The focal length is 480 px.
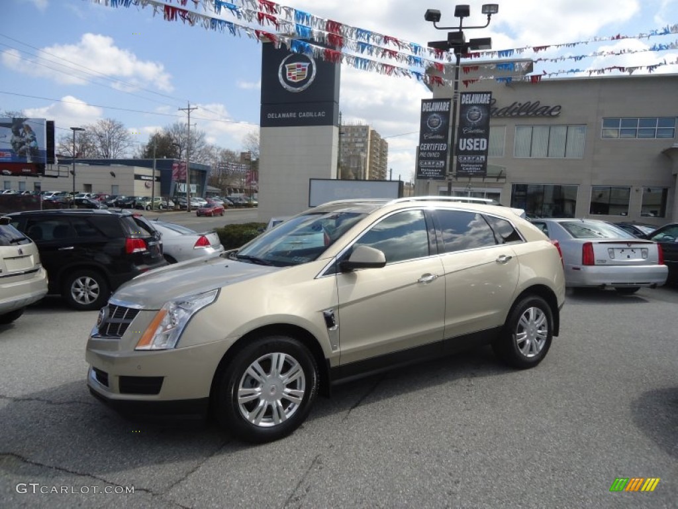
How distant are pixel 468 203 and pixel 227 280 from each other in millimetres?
2642

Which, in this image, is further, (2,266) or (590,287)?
(590,287)

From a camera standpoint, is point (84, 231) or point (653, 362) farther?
point (84, 231)

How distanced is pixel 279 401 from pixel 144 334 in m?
1.00

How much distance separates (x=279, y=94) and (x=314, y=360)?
2164cm

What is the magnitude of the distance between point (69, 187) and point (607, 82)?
76.0m

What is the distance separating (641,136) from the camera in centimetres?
2761

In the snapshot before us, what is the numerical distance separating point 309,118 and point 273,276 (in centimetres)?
2041

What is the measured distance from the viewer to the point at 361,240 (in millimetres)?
3939

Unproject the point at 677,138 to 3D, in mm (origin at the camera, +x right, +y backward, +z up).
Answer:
(18815, -26984, 6431)

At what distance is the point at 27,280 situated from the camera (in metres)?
6.07

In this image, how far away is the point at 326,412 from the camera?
12.6 ft

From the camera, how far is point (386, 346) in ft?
12.7

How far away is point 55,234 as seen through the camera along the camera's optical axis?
25.5 ft

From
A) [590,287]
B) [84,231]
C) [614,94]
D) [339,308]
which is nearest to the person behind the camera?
[339,308]

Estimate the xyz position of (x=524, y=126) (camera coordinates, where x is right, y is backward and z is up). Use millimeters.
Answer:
(11038, -28812, 7575)

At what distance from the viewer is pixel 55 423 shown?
3607 millimetres

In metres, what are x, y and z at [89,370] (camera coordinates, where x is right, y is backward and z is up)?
(-1.83, -3.56, -0.85)

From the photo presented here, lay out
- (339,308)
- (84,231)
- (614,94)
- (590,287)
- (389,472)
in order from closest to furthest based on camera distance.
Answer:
(389,472) < (339,308) < (84,231) < (590,287) < (614,94)

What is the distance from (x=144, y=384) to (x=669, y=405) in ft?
13.4

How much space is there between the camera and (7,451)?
10.4ft

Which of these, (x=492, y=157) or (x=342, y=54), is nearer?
(x=342, y=54)

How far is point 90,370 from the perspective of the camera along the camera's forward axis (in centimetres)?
355
